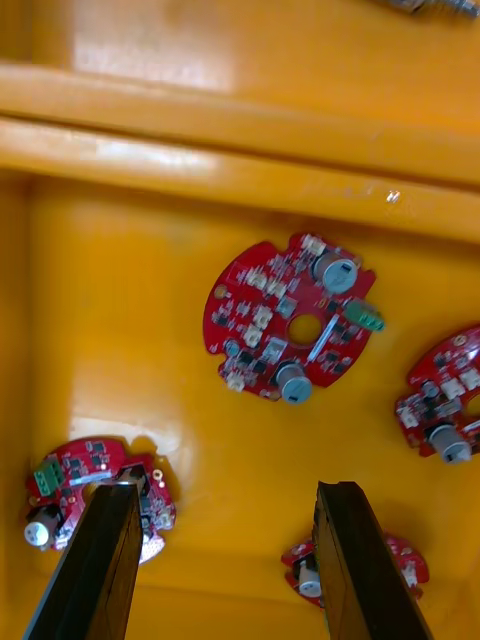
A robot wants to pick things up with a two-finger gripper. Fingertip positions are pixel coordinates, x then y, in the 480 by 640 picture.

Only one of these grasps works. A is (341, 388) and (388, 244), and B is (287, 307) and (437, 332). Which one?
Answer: A

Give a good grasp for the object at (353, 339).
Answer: [[258, 408], [383, 301]]

